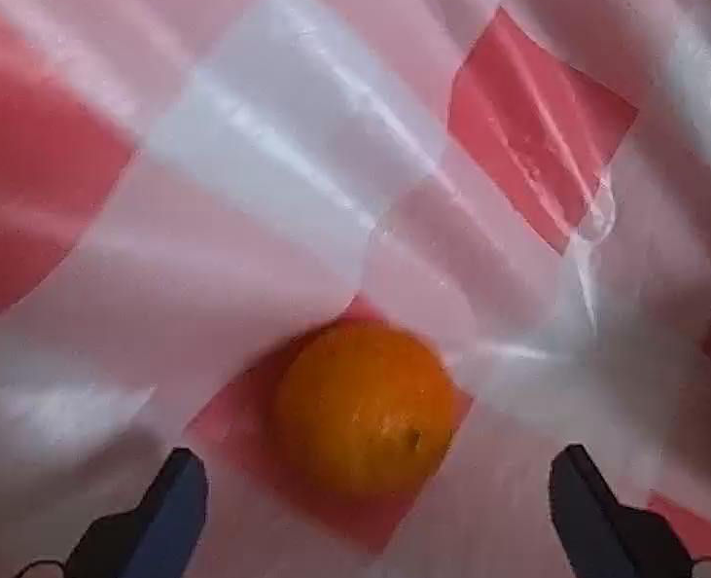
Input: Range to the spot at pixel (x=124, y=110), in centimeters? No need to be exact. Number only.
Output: 11
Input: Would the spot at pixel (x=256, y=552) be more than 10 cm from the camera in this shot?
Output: Yes.
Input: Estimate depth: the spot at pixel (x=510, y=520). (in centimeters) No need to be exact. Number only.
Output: 14
